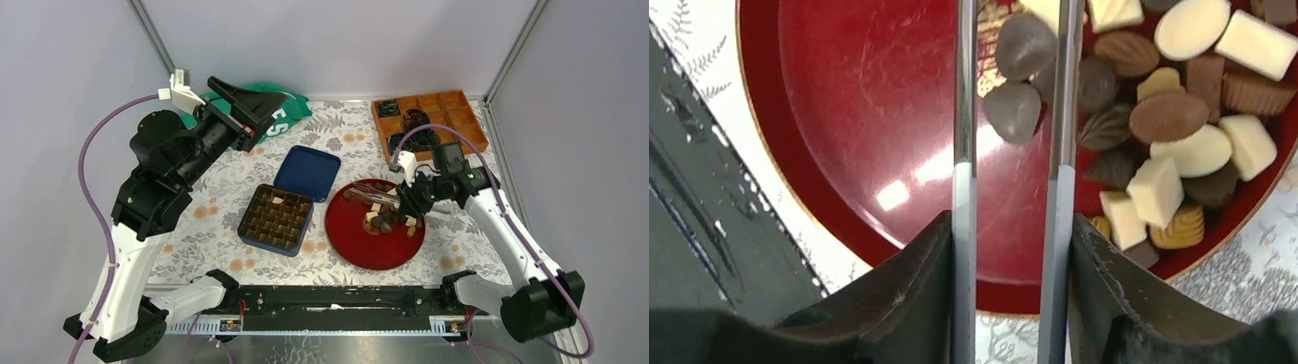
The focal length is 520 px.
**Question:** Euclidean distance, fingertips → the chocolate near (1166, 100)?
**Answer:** 13.1 cm.

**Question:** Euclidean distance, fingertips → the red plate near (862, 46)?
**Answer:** 18.8 cm.

